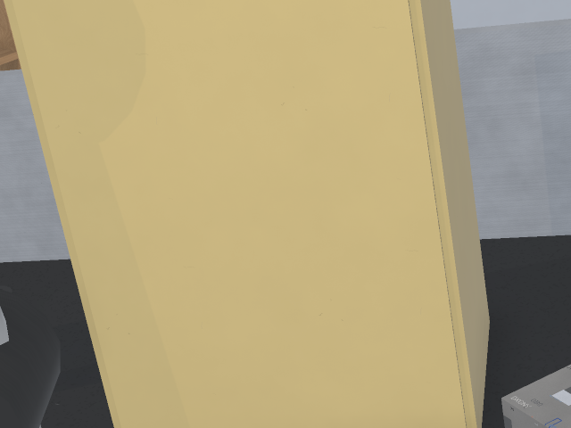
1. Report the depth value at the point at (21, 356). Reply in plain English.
Along the camera's viewing axis, the point at (21, 356) is 90.9 cm out.
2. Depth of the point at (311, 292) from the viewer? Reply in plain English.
Measured from the camera, the point at (311, 292) is 94.7 cm away.
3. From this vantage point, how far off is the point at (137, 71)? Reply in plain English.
The point at (137, 71) sits 89.9 cm from the camera.
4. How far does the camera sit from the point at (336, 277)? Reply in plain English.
From the viewpoint of this photo, the point at (336, 277) is 93.9 cm away.
